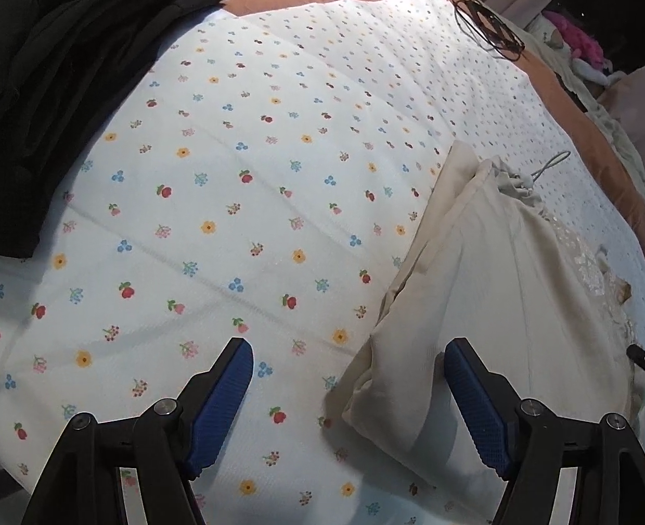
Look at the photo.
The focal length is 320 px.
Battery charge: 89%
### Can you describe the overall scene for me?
The view looks down on a white sheet printed with small flowers and berries. A crumpled cream-beige cloth item lies on the right, with dark fabric at the upper left and a dark cable and other fabrics near the top right. Black gripper parts with blue pads come in from the bottom.

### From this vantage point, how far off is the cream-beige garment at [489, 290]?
173 millimetres

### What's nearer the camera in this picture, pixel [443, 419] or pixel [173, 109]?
pixel [443, 419]

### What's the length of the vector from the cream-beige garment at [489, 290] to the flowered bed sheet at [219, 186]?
166 millimetres

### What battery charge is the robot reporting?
89%

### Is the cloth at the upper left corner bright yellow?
No, it is black or very dark.

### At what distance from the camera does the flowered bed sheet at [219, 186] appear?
163 millimetres

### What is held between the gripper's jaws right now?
Nothing, they look empty.

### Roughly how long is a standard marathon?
About 42.2 kilometres

